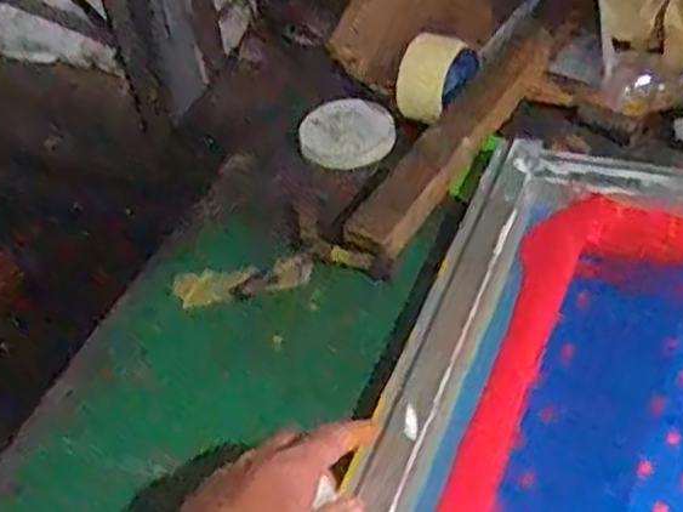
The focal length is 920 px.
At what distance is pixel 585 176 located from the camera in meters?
0.81

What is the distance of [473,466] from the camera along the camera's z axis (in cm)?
61.7

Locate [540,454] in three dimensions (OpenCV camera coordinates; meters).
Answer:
(0.135, 0.135, 0.624)

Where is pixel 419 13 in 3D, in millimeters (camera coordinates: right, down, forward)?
(90, -280, 1064)

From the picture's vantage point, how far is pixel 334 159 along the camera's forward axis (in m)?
0.89

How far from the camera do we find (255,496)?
0.50 meters

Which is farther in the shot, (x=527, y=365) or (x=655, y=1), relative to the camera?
(x=655, y=1)

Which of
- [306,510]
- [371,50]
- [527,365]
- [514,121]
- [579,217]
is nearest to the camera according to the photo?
[306,510]

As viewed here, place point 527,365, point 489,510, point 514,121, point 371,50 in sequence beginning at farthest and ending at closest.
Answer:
1. point 371,50
2. point 514,121
3. point 527,365
4. point 489,510

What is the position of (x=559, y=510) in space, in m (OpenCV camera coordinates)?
(0.141, 0.164, 0.592)

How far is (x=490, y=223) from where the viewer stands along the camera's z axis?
2.546 ft

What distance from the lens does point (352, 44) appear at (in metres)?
1.03

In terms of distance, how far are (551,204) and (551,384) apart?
7.13 inches

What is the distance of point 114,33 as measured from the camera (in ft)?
5.45

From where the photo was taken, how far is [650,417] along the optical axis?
64.0 centimetres

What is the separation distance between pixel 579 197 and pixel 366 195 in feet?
0.61

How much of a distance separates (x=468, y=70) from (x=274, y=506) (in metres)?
0.57

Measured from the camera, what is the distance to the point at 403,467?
60.4 cm

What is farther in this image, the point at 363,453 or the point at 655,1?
the point at 655,1

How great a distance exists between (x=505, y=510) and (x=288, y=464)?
0.16 meters

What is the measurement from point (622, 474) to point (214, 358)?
31.7cm

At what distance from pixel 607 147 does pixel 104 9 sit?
1049mm

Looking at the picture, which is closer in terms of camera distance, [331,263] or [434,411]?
[434,411]
